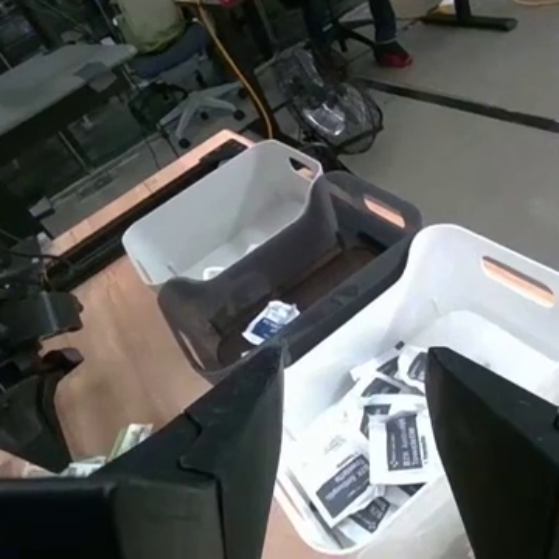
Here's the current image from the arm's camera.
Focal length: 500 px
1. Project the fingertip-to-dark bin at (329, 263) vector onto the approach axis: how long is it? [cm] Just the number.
36.7
